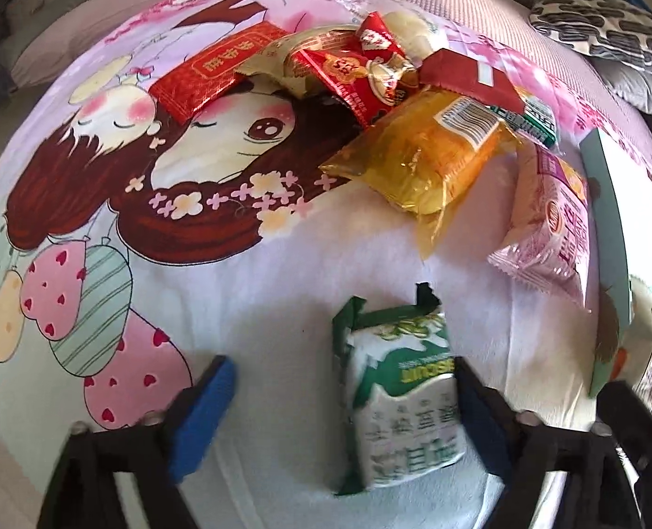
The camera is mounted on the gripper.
Prompt: Which object, the cartoon-print blanket at pixel column 160, row 221 or the green-and-white biscuit packet at pixel column 404, row 395, has more distance to the camera?
Response: cartoon-print blanket

Prompt: Which of the surface at column 428, row 46 and the surface at column 334, row 66 is at the front, depth-wise?
Response: surface at column 334, row 66

Prompt: Which is nearest the camera out of the surface at column 121, row 387 and the surface at column 312, row 157?
Response: surface at column 121, row 387

